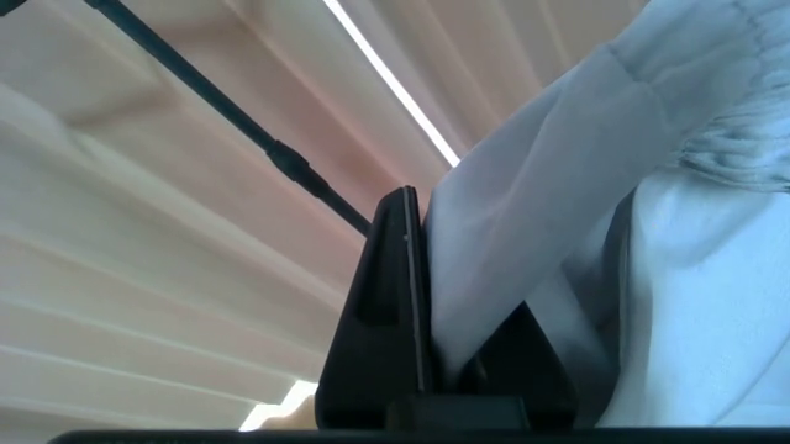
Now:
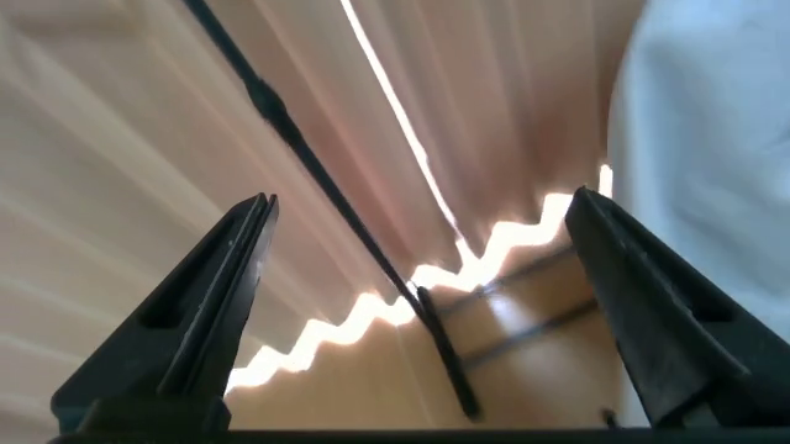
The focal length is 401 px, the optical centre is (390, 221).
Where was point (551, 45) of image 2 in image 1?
[593, 35]
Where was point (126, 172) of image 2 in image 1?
[182, 227]
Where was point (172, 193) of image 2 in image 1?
[225, 238]
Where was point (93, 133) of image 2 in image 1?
[148, 199]
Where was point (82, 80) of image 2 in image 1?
[131, 156]
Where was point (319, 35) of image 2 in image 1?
[337, 74]
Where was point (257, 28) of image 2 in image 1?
[277, 80]
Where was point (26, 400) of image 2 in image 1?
[139, 417]
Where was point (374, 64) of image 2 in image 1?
[398, 91]
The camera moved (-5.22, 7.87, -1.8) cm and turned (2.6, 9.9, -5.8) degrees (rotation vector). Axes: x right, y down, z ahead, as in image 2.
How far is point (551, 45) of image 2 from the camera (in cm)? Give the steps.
In image 1: (593, 35)
Lens distortion: small
Without the rotation = (593, 35) rotated by (-2.6, -9.9, 5.8) degrees = (524, 85)
Disparity in y = 85 - 45 = 40 px
Pixels from centre = 85 - 221 = -136 px
Depth = (focal length * move down - pixels from centre * move ahead) / disparity = (401 * 7.87 - (-136) * (-1.8)) / 40 = (3155.87 - 244.8) / 40 = 2911.07 / 40 = 72.8 cm
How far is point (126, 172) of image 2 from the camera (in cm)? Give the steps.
In image 1: (182, 227)
Lens distortion: small
Without the rotation = (182, 227) rotated by (-2.6, -9.9, 5.8) degrees = (84, 220)
Disparity in y = 220 - 172 = 48 px
Pixels from centre = 220 - 221 = -1 px
Depth = (focal length * move down - pixels from centre * move ahead) / disparity = (401 * 7.87 - (-1) * (-1.8)) / 48 = (3155.87 - 1.8) / 48 = 3154.07 / 48 = 65.7 cm
